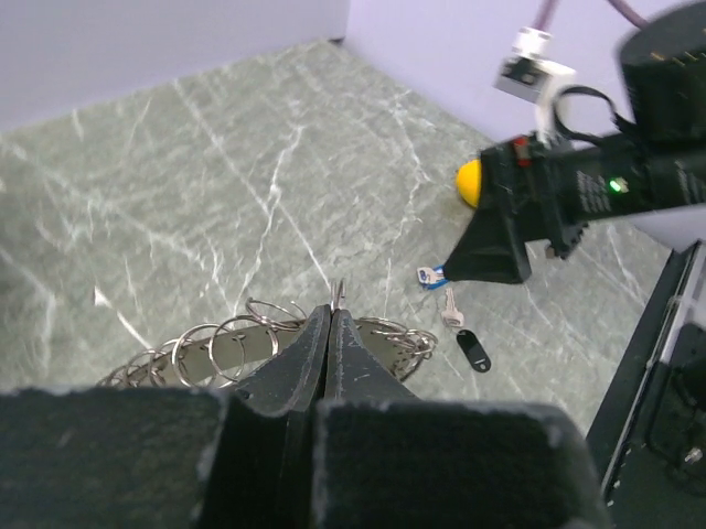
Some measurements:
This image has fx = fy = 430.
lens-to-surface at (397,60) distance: 32 in
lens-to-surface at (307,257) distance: 19 in
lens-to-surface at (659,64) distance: 9 in
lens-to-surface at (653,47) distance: 9 in
